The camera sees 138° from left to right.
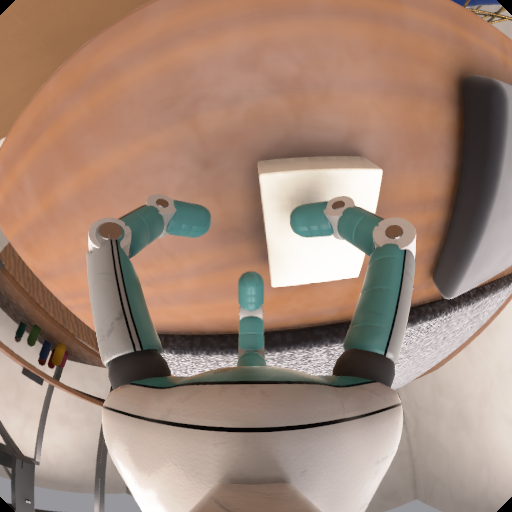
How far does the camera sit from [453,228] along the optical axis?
0.507 ft

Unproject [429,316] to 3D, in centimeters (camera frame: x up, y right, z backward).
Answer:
(-9.7, 27.9, -25.1)

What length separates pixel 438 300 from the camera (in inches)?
10.50

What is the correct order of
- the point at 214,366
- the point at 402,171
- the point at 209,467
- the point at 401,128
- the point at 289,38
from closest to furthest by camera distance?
the point at 209,467
the point at 289,38
the point at 401,128
the point at 402,171
the point at 214,366

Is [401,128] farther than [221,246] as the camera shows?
No

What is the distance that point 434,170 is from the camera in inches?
5.19

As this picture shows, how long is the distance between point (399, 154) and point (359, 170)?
0.060 meters

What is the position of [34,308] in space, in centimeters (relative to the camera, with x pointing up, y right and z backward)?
(-34.0, -143.6, -79.9)

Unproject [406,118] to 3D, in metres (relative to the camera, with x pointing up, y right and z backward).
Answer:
(0.103, 0.113, -0.107)

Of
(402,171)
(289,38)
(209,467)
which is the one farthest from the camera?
(402,171)

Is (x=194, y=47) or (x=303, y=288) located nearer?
(x=194, y=47)

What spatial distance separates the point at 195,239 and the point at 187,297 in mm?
88

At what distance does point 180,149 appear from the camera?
0.128 metres

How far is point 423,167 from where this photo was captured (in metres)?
0.132

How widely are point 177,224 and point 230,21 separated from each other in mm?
131

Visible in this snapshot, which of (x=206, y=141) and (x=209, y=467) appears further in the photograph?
(x=206, y=141)

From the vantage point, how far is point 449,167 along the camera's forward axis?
0.417ft

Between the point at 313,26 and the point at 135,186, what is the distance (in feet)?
0.566

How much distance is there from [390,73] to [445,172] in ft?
0.352

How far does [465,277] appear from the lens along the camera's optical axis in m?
0.158

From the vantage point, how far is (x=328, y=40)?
0.253ft

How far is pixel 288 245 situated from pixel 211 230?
0.067 meters

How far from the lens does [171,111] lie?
10.9cm
